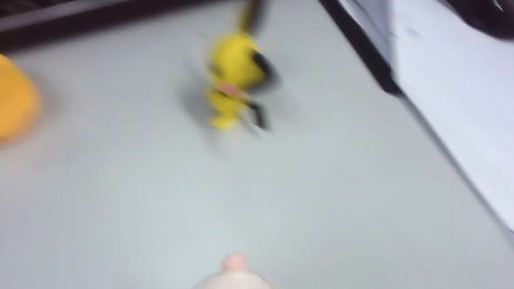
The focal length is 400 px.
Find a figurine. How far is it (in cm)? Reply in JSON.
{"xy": [236, 82], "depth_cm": 20.4}
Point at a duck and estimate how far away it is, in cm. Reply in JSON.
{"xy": [4, 105], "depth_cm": 18.4}
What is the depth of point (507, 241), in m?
0.227
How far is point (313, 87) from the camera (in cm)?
27.5
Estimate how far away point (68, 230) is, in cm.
17.7
